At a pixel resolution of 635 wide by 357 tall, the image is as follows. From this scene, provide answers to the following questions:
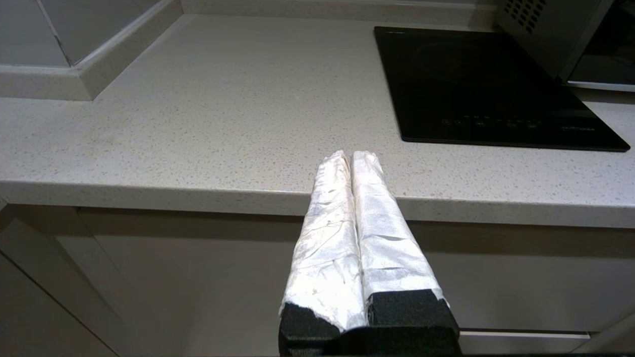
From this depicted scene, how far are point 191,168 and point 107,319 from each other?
52.3 cm

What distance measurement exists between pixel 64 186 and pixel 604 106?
79.0 centimetres

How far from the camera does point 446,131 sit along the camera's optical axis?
46.6cm

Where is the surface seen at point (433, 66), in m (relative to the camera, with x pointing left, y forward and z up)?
(-0.221, 0.626, 0.213)

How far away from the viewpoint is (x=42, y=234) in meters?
0.494

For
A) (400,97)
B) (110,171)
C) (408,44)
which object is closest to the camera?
(110,171)

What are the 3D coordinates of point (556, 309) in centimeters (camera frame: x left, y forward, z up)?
(-44.7, 60.3, -24.6)

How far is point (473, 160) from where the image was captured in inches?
16.84

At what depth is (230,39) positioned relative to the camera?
70.1 centimetres

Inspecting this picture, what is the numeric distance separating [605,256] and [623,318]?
0.250 m

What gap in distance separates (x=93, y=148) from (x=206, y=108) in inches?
6.23

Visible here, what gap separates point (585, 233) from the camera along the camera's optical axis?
1.478ft

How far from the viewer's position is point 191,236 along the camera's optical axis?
1.538 ft

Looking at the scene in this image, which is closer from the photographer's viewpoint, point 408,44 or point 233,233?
point 233,233

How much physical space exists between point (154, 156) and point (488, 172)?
0.421 meters

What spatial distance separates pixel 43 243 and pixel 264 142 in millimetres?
393

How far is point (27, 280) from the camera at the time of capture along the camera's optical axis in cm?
51.9

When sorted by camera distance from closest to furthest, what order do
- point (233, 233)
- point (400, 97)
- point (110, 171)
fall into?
point (110, 171) < point (233, 233) < point (400, 97)

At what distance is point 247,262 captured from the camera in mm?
510

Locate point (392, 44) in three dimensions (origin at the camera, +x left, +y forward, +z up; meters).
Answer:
(-0.160, 0.704, 0.286)

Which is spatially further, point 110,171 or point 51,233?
point 51,233

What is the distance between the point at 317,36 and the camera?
729 millimetres

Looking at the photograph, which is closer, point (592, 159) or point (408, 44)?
point (592, 159)
